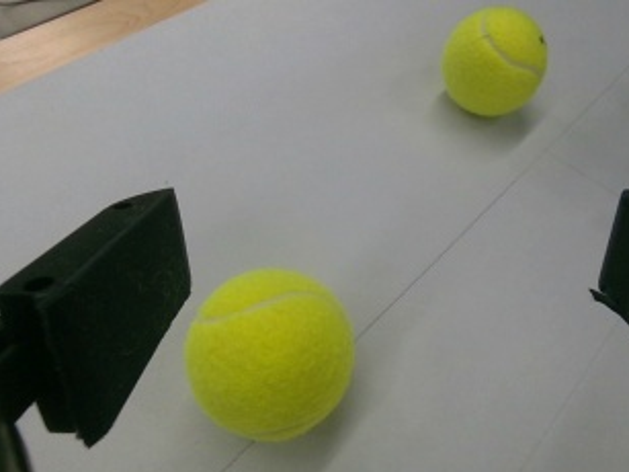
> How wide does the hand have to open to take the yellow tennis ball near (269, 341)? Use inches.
2.5 in
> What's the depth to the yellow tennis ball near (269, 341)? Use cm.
15.2 cm
